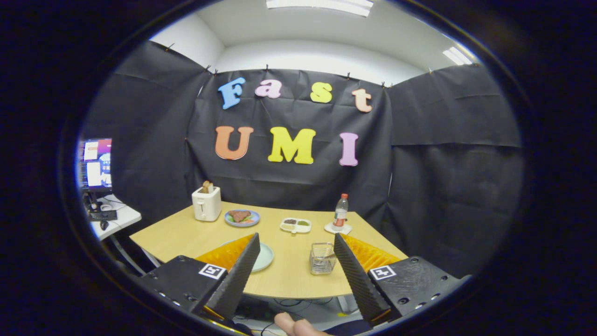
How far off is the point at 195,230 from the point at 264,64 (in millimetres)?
1504

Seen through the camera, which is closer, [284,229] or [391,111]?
[284,229]

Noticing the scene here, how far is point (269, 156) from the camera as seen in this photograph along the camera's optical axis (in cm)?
112.3

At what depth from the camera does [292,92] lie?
1.054 m

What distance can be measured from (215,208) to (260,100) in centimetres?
96.3

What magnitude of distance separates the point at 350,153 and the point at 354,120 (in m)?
0.314

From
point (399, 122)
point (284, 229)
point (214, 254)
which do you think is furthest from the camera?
point (399, 122)

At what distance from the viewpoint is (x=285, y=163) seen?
114.0 cm

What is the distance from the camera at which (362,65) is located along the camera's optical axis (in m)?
1.003

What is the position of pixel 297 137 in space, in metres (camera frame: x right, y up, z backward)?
(-0.042, 0.301, -1.121)

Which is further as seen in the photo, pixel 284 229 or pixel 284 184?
pixel 284 184

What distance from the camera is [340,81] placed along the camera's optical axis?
1052mm

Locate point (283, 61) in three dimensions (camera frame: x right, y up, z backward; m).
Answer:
(-0.175, 1.135, -0.983)

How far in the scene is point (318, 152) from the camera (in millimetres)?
1142

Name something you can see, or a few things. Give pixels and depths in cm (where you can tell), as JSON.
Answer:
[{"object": "wooden table", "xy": [289, 275], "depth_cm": 37.3}, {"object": "small white divided dish", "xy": [295, 224], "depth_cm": 76.3}, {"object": "wire cutlery holder", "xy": [322, 258]}, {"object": "lit monitor", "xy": [95, 163]}, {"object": "white desk", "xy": [116, 217]}, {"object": "pale green plate", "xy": [264, 257], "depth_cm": 45.4}]

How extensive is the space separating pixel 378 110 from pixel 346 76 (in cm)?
45.9

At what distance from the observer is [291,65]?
0.994 meters

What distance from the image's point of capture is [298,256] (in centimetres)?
49.9
